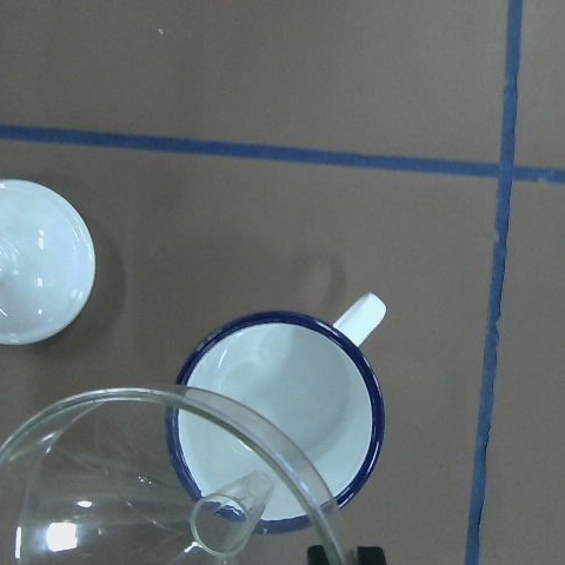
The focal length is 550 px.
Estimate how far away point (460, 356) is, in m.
0.413
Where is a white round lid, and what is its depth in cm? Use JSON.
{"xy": [13, 256], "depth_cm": 38.3}
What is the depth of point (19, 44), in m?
0.412
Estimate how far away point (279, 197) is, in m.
0.414
